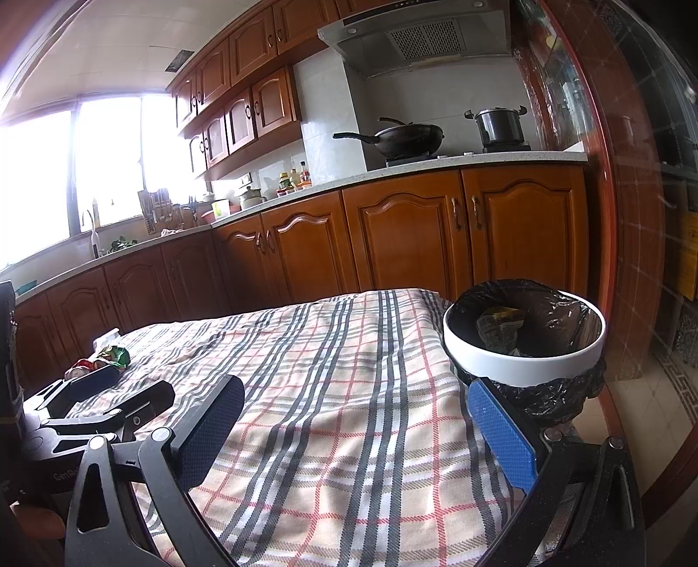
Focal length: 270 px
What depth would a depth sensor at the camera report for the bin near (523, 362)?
Around 18.9 cm
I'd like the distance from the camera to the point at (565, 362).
Around 17.1 cm
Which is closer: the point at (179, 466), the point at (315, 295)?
The point at (179, 466)
